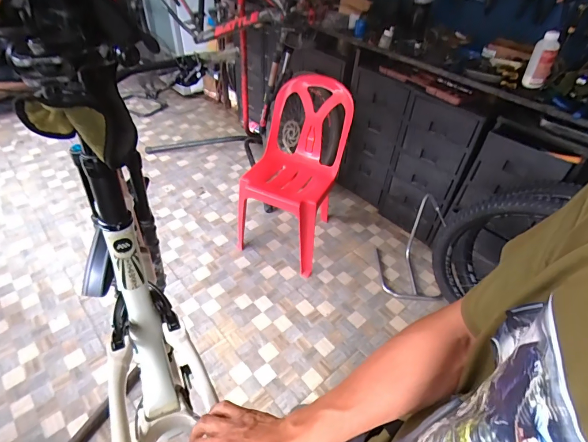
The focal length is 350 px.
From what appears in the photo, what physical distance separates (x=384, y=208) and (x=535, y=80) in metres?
0.932

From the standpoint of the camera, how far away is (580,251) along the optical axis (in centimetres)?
22.5

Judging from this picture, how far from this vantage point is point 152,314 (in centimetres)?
59.2

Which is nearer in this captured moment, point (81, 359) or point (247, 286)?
point (81, 359)

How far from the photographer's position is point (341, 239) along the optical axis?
78.48 inches

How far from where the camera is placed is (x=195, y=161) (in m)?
2.428

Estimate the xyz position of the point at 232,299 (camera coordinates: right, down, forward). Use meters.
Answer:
(-0.286, 0.364, 1.648)

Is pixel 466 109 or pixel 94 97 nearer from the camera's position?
pixel 94 97

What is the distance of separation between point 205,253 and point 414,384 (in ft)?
5.183

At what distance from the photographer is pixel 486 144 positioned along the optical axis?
150.0cm

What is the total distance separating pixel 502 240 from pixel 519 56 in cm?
80.8

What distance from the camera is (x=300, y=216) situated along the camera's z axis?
152.5 cm

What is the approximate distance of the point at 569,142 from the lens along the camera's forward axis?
1300mm

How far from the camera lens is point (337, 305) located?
5.398 feet

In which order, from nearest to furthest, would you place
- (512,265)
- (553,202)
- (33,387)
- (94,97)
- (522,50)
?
(512,265) < (94,97) < (553,202) < (33,387) < (522,50)

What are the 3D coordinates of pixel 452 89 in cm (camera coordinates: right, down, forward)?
(70.4, -58.6, 157.6)

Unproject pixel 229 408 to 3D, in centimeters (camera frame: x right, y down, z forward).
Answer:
(-8.1, 23.6, 44.7)

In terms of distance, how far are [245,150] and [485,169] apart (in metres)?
1.459

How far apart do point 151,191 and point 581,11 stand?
7.391 feet

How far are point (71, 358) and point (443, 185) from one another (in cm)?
178.1

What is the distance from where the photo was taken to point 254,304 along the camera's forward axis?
63.96 inches

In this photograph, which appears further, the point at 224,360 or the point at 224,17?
the point at 224,17

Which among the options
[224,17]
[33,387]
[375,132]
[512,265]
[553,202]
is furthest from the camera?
[224,17]
